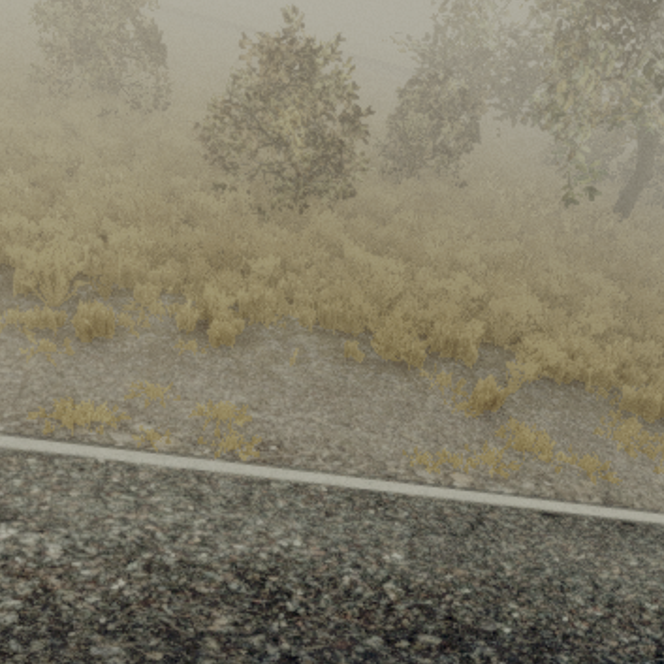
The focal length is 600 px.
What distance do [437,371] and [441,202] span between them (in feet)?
24.5

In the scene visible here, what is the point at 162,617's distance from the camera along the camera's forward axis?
3.59 m

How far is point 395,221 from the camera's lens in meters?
12.5

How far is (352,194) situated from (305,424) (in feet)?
23.5

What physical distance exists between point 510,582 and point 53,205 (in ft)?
29.7

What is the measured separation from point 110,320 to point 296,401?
226 cm

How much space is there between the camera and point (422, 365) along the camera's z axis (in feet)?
25.5

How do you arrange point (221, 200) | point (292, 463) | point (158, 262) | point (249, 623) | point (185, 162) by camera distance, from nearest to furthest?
point (249, 623)
point (292, 463)
point (158, 262)
point (221, 200)
point (185, 162)

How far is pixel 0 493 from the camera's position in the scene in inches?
168

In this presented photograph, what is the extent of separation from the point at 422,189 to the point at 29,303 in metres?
10.4

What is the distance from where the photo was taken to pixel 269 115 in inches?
424

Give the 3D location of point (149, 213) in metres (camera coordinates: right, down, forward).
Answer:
(-2.88, -1.77, 9.90)

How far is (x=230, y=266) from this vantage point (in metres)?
9.20

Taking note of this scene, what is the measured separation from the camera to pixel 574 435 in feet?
24.0

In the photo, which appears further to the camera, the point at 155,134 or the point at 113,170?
the point at 155,134

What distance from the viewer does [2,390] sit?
565 cm

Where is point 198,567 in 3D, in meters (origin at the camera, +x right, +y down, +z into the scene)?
(-0.95, 1.68, 4.03)

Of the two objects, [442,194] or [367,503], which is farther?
[442,194]

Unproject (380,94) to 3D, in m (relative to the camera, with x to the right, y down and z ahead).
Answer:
(2.12, -10.10, 28.93)

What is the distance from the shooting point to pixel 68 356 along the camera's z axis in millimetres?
6393

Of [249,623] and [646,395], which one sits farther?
[646,395]

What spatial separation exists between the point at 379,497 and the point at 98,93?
14.4 metres

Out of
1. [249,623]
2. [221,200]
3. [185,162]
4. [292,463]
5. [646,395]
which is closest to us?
[249,623]
